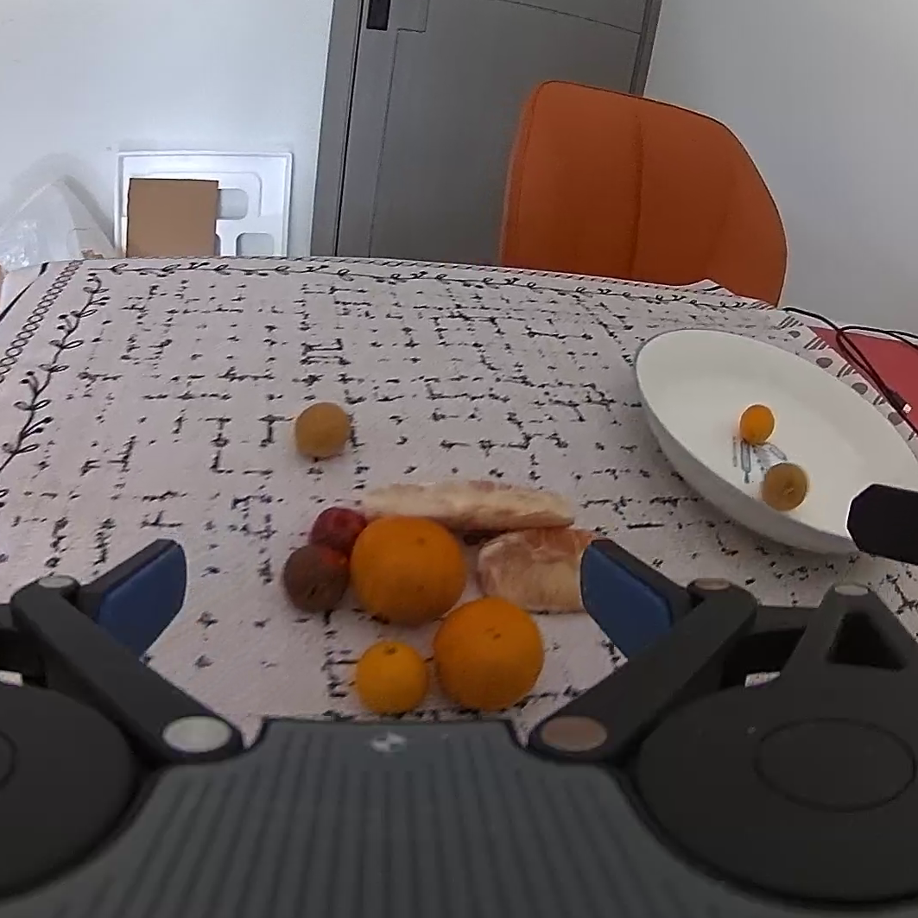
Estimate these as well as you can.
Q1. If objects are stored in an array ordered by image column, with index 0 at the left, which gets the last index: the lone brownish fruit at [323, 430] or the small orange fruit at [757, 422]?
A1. the small orange fruit

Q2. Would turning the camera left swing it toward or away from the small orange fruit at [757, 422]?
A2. away from

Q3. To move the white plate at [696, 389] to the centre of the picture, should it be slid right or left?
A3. left

